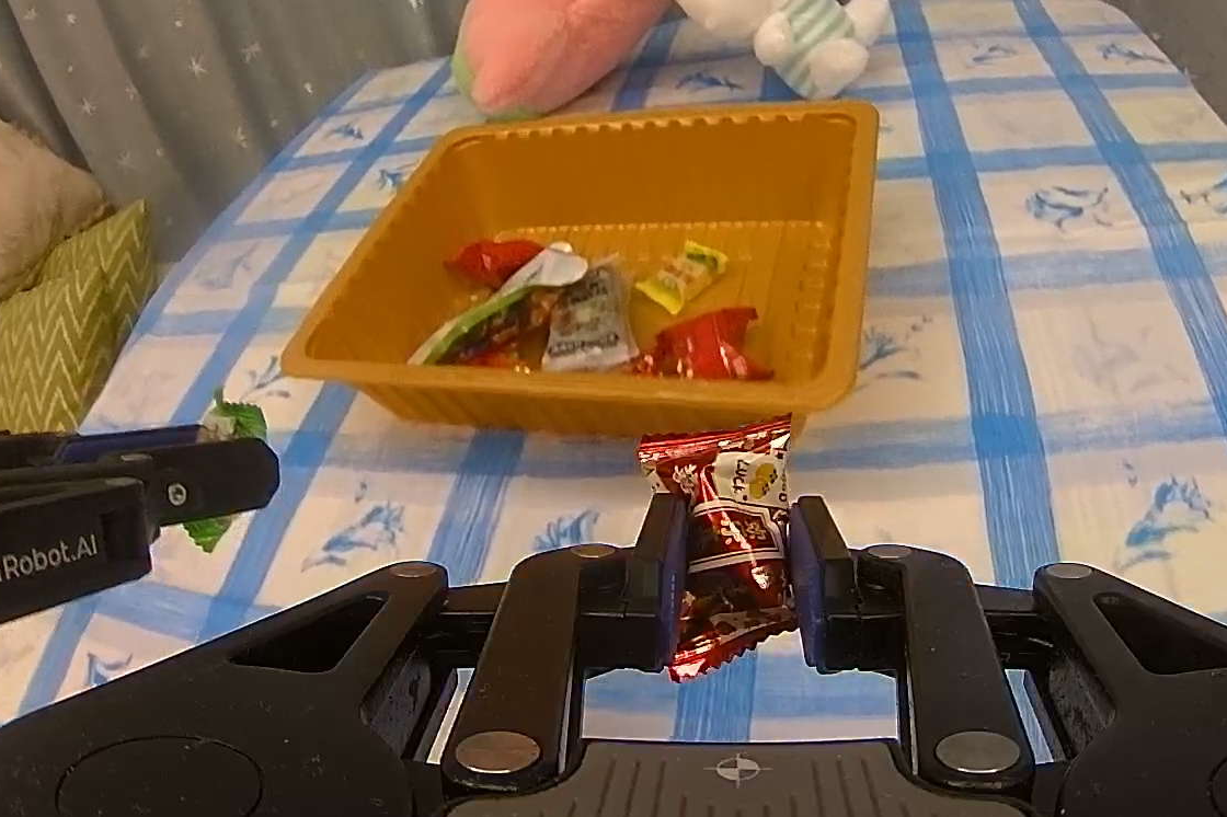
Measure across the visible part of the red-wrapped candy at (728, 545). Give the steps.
True size ≈ 4.0 cm
Edges: (713, 433), (743, 652)
Size in the image = √((743 - 713)² + (652 - 433)²) = 221 px
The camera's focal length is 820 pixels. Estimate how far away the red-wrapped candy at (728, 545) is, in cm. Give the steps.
Depth = focal length × true size / size in the image = 820 × 4.0 / 221 = 14.8 cm
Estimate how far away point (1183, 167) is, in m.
0.459
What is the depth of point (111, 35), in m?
0.852
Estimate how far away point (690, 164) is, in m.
0.461
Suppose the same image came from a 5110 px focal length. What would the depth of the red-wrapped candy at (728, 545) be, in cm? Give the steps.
Depth = focal length × true size / size in the image = 5110 × 4.0 / 221 = 92.5 cm
